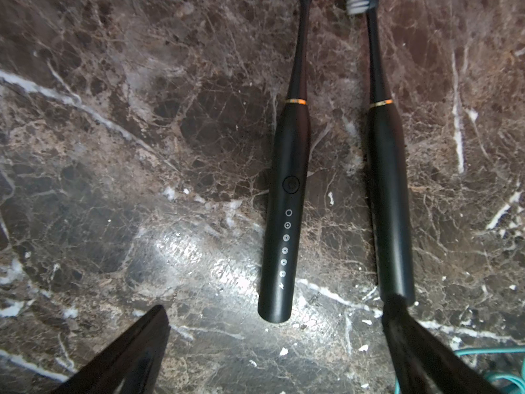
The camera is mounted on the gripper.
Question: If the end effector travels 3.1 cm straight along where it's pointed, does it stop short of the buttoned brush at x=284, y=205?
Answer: Yes.

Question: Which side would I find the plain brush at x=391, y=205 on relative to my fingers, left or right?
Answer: right

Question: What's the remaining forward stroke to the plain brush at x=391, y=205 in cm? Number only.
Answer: 6.6

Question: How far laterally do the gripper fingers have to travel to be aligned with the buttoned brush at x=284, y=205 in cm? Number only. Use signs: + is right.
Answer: +0.6

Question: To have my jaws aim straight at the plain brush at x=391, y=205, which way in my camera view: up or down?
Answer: up

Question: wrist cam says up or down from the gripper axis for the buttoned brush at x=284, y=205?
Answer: up

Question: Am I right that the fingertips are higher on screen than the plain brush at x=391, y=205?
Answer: No.

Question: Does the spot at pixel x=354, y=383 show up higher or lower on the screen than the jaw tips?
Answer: Lower.

